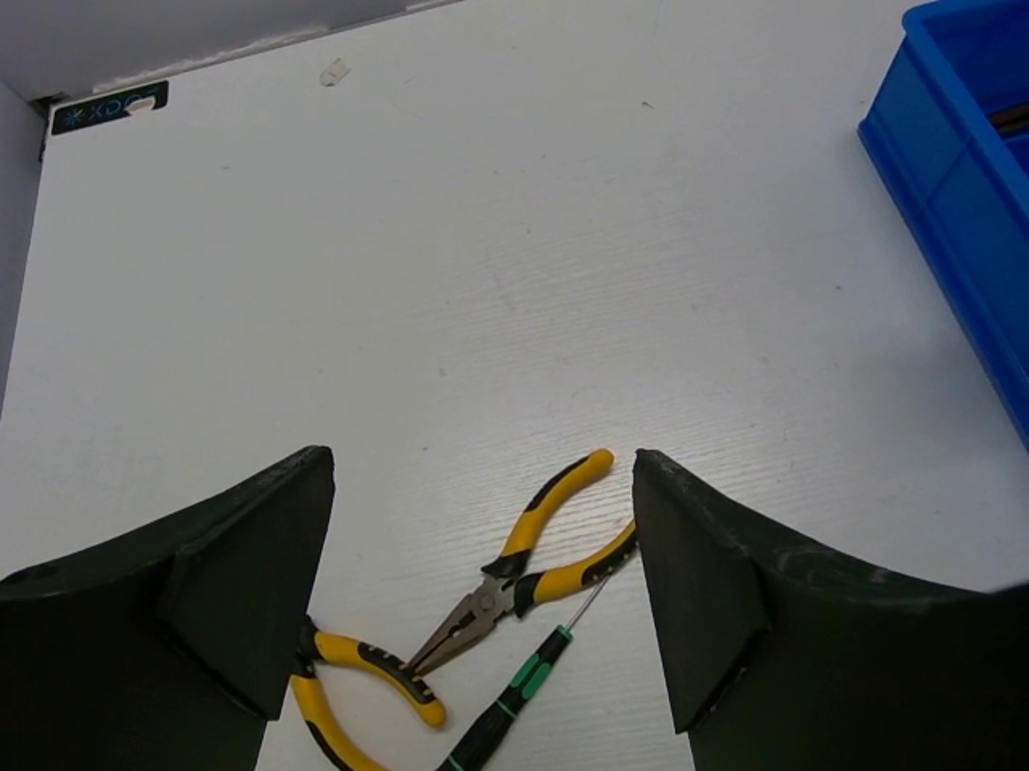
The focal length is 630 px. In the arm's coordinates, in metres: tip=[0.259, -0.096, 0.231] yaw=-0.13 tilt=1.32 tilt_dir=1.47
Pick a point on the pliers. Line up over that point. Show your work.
Pliers: at (505, 593)
Spot straight below the gripper: (535, 586)
Gap right in the picture ≈ -0.017 m
Gap up in the picture ≈ -0.003 m
Picture right, in the arm's axes = (cos(yaw), sin(yaw)) = (cos(-0.13), sin(-0.13)) = (0.992, -0.130)
Picture up, in the arm's axes = (-sin(yaw), cos(yaw)) = (0.130, 0.992)
Move = gap right · picture right + gap up · picture up = -0.017 · (0.992, -0.130) + (-0.003) · (0.130, 0.992) = (-0.017, -0.001) m
Target = tip + move = (0.259, -0.096) + (-0.017, -0.001) = (0.242, -0.097) m
Distance to move = √((-0.017)² + (-0.001)²) = 0.017 m
Already lined up (within 0.02 m)? 0.017 < 0.02, so yes
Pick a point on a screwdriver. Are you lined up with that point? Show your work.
Screwdriver: at (487, 731)
Spot straight below the gripper: (535, 586)
Gap right in the picture ≈ -0.025 m
Gap up in the picture ≈ -0.070 m
Picture right, in the arm's axes = (cos(yaw), sin(yaw)) = (cos(-0.13), sin(-0.13)) = (0.992, -0.130)
Picture up, in the arm's axes = (-sin(yaw), cos(yaw)) = (0.130, 0.992)
Move = gap right · picture right + gap up · picture up = -0.025 · (0.992, -0.130) + (-0.070) · (0.130, 0.992) = (-0.034, -0.066) m
Target = tip + move = (0.259, -0.096) + (-0.034, -0.066) = (0.225, -0.162) m
Distance to move = √((-0.034)² + (-0.066)²) = 0.074 m
Lined up (within 0.02 m)? 0.074 ≥ 0.02, so no
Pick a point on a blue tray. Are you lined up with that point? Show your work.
Blue tray: at (955, 177)
Spot straight below the gripper: (535, 586)
Gap right in the picture ≈ 0.244 m
Gap up in the picture ≈ 0.211 m
Picture right, in the arm's axes = (cos(yaw), sin(yaw)) = (cos(-0.13), sin(-0.13)) = (0.992, -0.130)
Picture up, in the arm's axes = (-sin(yaw), cos(yaw)) = (0.130, 0.992)
Move = gap right · picture right + gap up · picture up = 0.244 · (0.992, -0.130) + 0.211 · (0.130, 0.992) = (0.269, 0.178) m
Target = tip + move = (0.259, -0.096) + (0.269, 0.178) = (0.528, 0.082) m
Distance to move = √(0.269² + 0.178²) = 0.323 m
Lined up (within 0.02 m)? 0.323 ≥ 0.02, so no
